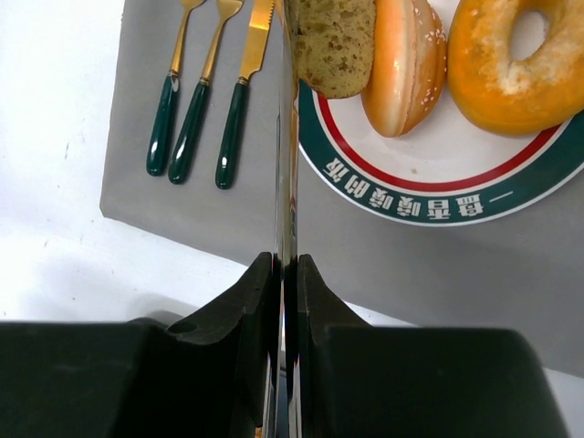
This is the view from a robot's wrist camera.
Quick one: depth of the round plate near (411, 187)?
Approximately 9.2 inches.
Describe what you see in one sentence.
My gripper is above a white surface with a grey mat, on which there are three green-handled pieces of cutlery and a plate of bread items, including a ring-shaped one.
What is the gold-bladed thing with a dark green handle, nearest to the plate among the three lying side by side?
It is a table knife.
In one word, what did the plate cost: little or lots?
Unknown.
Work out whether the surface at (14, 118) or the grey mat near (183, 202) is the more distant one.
The surface at (14, 118).
